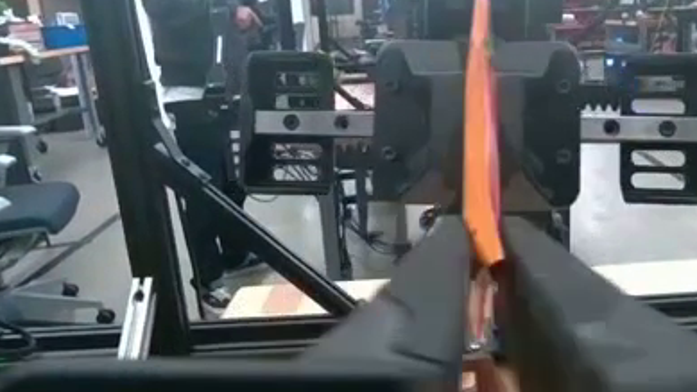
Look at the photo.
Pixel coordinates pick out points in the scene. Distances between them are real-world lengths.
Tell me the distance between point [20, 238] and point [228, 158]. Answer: 2.9 feet.
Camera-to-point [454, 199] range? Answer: 0.7 feet.
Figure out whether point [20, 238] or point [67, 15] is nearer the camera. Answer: Point [20, 238].
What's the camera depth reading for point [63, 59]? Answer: 16.3 feet.
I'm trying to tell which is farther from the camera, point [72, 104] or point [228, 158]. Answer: Point [72, 104].
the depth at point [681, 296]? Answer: 2.0 feet.
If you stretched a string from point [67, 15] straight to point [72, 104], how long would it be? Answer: 2.4 feet.
